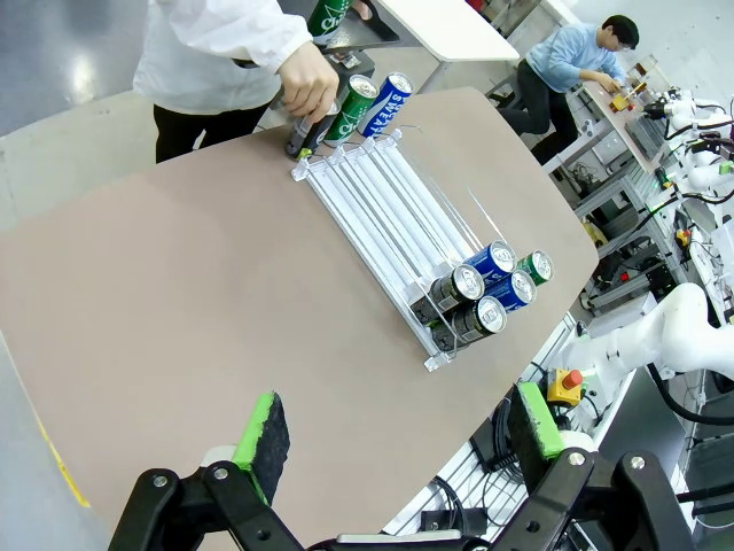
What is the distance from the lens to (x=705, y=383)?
9.708 feet

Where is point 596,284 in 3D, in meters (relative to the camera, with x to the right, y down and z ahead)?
(1.517, 0.023, 2.446)

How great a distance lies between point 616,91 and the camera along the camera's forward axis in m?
1.882

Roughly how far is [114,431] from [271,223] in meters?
0.357

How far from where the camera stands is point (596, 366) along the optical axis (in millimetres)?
896

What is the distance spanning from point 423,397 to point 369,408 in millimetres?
92

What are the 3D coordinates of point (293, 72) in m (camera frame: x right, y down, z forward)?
(-0.098, -0.279, 0.506)

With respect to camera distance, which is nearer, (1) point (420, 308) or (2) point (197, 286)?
(2) point (197, 286)

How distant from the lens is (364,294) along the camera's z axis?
24.29 inches

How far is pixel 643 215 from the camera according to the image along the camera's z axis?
1889 millimetres

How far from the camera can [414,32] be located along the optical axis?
3.562 ft

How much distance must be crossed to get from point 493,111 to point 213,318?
0.925 m

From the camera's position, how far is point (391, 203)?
27.80 inches

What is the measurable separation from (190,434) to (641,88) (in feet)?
9.753

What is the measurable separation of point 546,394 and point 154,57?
1.128 m

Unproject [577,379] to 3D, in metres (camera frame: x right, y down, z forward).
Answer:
(0.477, 0.223, 0.839)

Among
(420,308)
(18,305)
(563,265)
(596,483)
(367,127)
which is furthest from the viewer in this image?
(563,265)

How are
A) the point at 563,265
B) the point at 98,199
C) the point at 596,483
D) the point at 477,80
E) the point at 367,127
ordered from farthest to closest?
the point at 477,80 > the point at 563,265 > the point at 367,127 > the point at 98,199 > the point at 596,483

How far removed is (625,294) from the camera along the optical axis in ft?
7.476

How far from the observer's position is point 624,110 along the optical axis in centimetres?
192.3

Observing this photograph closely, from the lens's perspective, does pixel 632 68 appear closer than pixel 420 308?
No

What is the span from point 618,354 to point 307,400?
75.3 cm

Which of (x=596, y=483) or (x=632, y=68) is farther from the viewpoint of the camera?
(x=632, y=68)
